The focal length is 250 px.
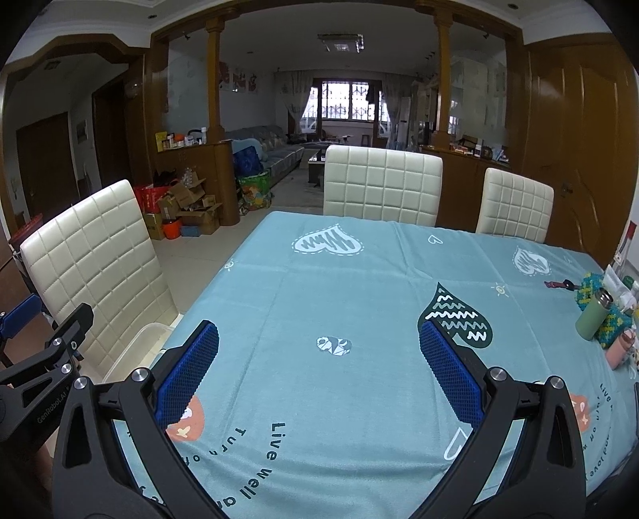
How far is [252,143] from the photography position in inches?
105.20

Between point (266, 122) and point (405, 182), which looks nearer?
point (405, 182)

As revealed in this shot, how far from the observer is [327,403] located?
0.264 metres

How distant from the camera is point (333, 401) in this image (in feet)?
0.876

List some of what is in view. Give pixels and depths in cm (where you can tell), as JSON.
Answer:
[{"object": "green flask", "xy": [593, 315]}, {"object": "blue tablecloth", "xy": [340, 295], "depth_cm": 43.8}]

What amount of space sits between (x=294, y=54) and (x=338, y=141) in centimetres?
227.5

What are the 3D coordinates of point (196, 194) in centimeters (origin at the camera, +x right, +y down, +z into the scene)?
(-117.9, -59.6, 212.5)

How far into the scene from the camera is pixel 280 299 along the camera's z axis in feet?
1.401

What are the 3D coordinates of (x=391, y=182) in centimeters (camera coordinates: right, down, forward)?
(23.9, -24.3, 76.1)

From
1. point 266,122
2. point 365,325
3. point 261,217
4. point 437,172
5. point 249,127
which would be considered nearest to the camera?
point 365,325

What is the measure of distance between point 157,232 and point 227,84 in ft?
8.883

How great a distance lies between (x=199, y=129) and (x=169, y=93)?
0.628 m

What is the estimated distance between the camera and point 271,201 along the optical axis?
2.938m

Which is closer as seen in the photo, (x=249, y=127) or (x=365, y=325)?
(x=365, y=325)

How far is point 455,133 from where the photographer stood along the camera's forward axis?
2040mm

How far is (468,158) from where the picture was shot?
1.660 metres

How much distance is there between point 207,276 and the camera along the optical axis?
171.2 centimetres

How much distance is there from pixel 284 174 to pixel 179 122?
76.87 inches
